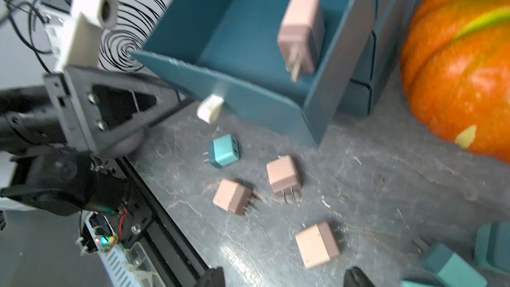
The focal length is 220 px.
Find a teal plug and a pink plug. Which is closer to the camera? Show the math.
Teal plug: pixel (459, 277), depth ≈ 20.7 cm
Pink plug: pixel (301, 32), depth ≈ 16.9 cm
Depths: 16.9 < 20.7
Closer to the camera: pink plug
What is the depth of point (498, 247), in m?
0.20
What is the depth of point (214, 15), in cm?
25.2
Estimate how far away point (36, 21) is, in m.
0.45
